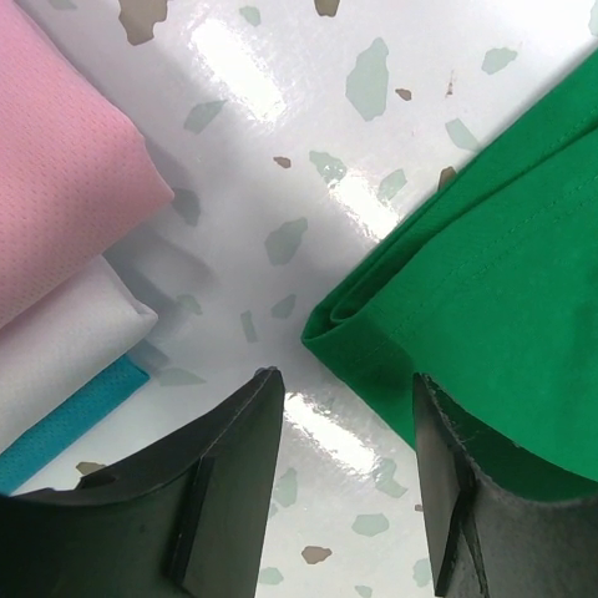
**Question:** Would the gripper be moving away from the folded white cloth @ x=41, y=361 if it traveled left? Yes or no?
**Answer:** no

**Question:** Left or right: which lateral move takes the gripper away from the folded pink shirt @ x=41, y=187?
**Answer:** right

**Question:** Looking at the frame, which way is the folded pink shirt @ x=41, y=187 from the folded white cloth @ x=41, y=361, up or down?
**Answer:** up

